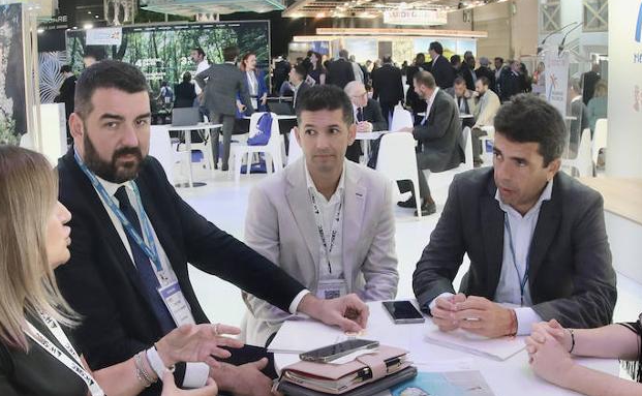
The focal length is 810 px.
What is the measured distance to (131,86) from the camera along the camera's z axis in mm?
2366

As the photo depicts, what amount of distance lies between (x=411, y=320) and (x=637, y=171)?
5.23 metres

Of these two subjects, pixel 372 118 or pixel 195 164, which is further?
pixel 195 164

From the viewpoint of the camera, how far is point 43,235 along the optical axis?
4.97 ft

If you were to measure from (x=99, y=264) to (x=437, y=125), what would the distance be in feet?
18.1

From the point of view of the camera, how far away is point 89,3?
26626 millimetres

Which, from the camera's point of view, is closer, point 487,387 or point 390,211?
point 487,387

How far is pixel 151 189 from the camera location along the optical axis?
2.46 m

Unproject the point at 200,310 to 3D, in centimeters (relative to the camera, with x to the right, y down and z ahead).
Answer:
(-36, 34, 246)

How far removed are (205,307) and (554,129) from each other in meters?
2.93

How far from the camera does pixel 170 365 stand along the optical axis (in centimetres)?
193

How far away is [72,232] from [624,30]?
592 centimetres

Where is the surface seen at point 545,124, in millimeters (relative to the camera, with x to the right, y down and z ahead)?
(659, -215, 2341)

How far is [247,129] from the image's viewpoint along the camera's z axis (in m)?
11.9

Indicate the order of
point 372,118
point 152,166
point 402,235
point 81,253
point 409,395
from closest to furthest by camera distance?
point 409,395 < point 81,253 < point 152,166 < point 402,235 < point 372,118

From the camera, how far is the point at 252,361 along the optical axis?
2.27 m

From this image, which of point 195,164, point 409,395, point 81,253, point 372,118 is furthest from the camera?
point 195,164

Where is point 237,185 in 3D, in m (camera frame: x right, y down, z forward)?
(-0.99, -0.14, 9.76)

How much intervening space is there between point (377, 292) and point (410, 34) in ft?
70.9

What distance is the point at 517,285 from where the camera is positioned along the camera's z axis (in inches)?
98.5

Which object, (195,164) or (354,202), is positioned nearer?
(354,202)

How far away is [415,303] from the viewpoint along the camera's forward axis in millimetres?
2306

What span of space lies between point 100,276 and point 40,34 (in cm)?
1582
